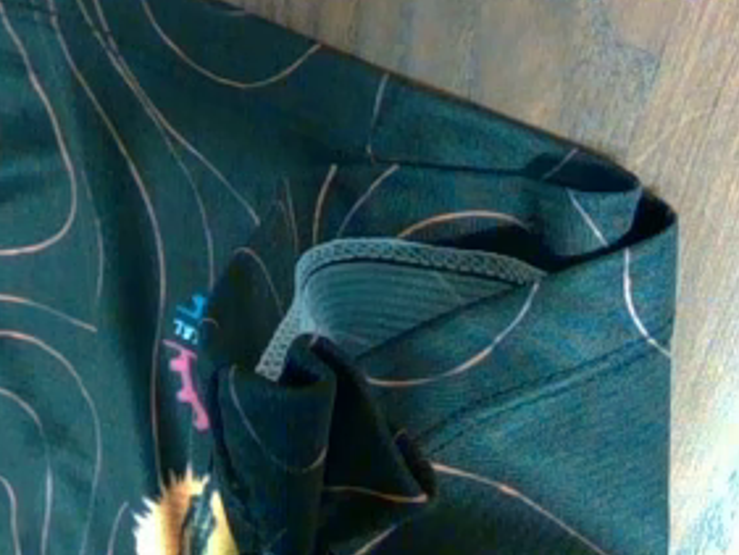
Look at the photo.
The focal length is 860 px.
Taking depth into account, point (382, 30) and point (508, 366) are 7.0 centimeters apart.
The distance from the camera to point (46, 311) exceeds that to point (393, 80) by 3.7 centimeters.
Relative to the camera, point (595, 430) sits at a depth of 16.7 centimeters.
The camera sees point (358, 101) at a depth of 17.2 centimeters.
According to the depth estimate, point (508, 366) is 16.7 centimeters from the camera.
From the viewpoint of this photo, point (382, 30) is 16.9 centimeters away.
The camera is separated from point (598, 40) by 15.7 centimeters.
